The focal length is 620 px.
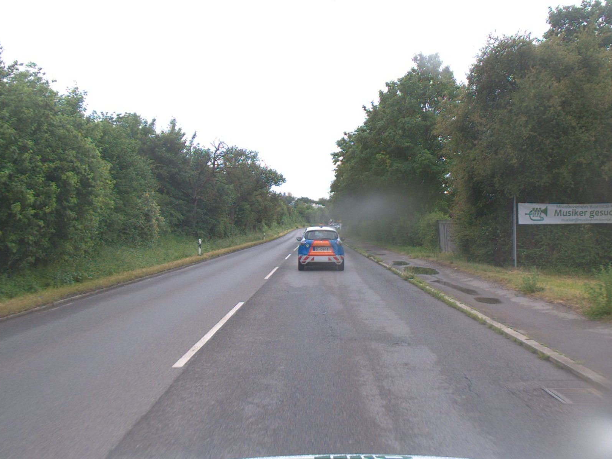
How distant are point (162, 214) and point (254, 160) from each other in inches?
1073

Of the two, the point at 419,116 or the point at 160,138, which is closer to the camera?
the point at 419,116

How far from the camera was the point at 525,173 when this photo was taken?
19.9 meters

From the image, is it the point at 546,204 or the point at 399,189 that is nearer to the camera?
the point at 546,204

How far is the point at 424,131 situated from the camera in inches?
1932

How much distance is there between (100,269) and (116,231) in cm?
940

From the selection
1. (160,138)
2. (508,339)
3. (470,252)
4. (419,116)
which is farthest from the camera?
(160,138)

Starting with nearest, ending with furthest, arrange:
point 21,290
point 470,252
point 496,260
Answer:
1. point 21,290
2. point 496,260
3. point 470,252

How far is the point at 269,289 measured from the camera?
16.2 meters

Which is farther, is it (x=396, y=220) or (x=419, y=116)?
(x=396, y=220)

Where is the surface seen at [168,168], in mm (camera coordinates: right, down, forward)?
(-10765, -4567, 48907)

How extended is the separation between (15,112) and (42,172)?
1.80 metres

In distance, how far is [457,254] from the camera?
92.0 ft

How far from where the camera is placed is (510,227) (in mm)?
21126

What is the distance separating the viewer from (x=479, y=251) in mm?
22981

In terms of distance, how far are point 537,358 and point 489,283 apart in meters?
9.14

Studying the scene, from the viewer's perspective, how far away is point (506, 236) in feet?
70.2

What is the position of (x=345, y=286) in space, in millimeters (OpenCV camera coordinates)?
(1114, 1530, 17474)

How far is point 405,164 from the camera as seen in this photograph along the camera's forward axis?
151ft

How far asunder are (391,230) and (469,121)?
28513 millimetres

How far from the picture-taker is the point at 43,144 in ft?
57.4

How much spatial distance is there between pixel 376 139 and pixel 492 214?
2535 centimetres

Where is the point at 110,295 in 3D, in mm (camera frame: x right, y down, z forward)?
(-5278, 1707, 16919)
